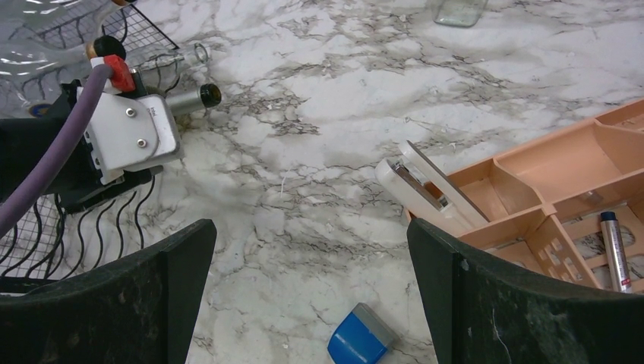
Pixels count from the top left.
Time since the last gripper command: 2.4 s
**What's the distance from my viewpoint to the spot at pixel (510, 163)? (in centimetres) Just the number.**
27.1

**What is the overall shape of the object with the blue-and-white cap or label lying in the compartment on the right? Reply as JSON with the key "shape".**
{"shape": "cylinder"}

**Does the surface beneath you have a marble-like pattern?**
Yes, it has a marble-like pattern with veins.

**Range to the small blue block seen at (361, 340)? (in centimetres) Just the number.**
27.7

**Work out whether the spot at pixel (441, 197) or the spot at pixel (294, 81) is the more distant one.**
spot at pixel (294, 81)

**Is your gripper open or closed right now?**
The gripper is open.

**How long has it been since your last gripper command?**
It has been 2.4 s since the last gripper command.

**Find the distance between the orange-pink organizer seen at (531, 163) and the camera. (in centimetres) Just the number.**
26.9

